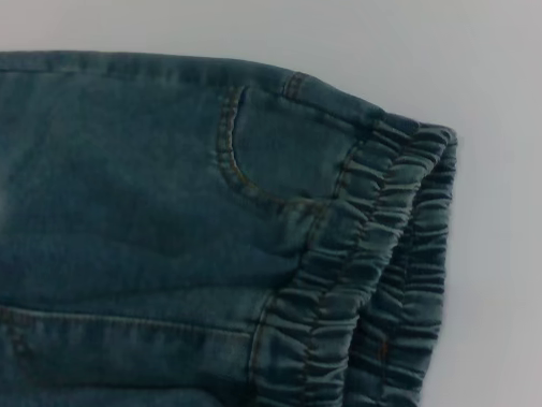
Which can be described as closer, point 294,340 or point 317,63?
point 294,340

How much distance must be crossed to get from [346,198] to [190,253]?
8.3 cm

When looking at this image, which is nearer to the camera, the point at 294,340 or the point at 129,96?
the point at 294,340

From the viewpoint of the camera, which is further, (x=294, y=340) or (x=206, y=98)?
(x=206, y=98)

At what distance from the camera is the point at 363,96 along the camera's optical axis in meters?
0.367

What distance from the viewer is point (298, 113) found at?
0.358m

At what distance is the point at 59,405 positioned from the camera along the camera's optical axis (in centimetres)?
31.6

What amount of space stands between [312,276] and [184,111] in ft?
0.464

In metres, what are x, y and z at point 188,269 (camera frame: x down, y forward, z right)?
(0.032, 0.321, -0.040)

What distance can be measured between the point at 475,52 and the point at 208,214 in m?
0.173

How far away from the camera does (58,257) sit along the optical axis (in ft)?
1.120

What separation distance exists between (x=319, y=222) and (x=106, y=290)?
112 mm

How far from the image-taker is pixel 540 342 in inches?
11.10

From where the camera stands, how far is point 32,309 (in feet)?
1.124

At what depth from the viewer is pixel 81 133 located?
0.403 m

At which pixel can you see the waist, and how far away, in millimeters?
(369,286), 292 millimeters

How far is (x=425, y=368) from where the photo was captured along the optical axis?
0.287 metres

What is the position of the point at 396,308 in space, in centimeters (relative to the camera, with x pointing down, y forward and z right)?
(4.8, 29.9, 5.8)
